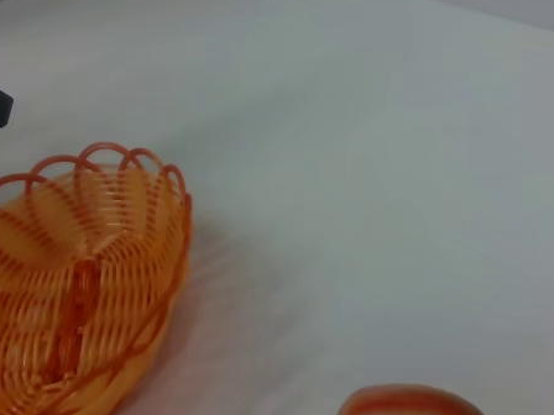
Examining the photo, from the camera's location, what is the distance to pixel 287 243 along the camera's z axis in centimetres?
37.7

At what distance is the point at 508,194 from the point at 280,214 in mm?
117

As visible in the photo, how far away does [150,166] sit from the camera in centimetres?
46.8

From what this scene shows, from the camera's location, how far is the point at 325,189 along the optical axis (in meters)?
0.407

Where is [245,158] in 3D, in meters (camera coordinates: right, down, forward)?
(-0.019, -0.029, 0.451)

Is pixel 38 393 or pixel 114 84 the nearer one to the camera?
pixel 38 393

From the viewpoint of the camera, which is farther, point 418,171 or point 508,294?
point 418,171

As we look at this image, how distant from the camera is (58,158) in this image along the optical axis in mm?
462

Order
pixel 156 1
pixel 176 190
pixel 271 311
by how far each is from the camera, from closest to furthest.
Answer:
pixel 271 311 < pixel 176 190 < pixel 156 1

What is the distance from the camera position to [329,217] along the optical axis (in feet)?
1.266

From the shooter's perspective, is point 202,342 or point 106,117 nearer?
point 202,342

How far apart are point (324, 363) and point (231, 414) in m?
0.043

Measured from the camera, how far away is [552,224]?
346 mm

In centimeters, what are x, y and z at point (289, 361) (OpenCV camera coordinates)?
(0.5, 6.5, 31.5)

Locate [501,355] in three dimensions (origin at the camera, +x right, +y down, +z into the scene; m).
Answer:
(0.088, 0.058, 0.293)

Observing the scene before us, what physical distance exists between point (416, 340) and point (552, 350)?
0.053m

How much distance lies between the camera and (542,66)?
0.460 m

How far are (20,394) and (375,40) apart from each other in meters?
0.349

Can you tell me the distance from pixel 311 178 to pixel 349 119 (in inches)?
2.48

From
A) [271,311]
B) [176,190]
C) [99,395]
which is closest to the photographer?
[99,395]

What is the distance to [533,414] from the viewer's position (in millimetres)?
269

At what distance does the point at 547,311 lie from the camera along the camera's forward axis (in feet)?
1.001

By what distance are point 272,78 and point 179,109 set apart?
69 mm
